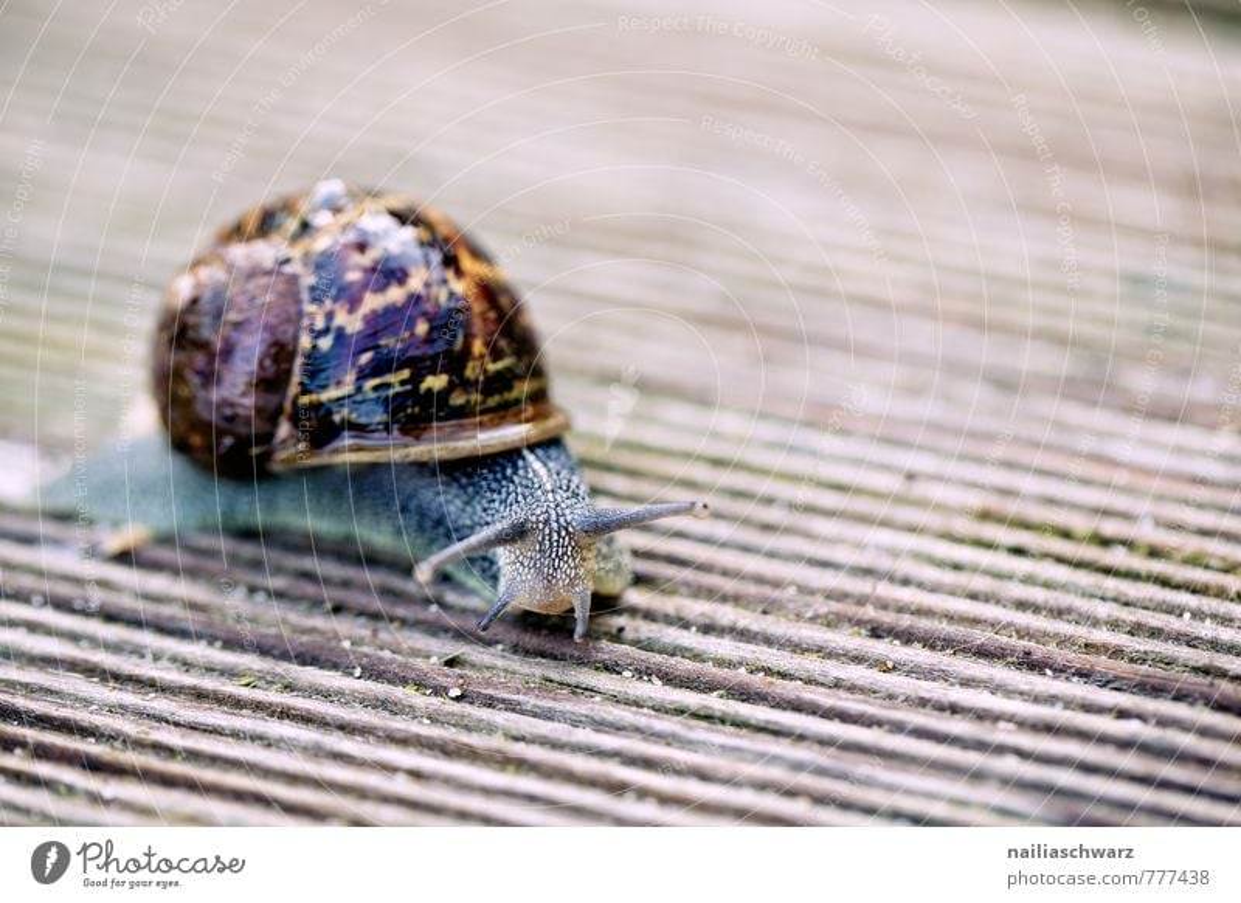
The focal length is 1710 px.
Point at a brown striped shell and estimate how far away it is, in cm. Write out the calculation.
Location: (346, 342)
Edges: (160, 335), (539, 351)
Span in pixels = sqrt((539 - 160)^2 + (351 - 335)^2) = 379 px
Real span: about 2.9 cm
Depth = focal length * real span / span in pixels = 1710 * 2.9 / 379 = 13.1 cm
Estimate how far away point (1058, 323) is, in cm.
15.2
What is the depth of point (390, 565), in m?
0.13
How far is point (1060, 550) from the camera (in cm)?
12.8
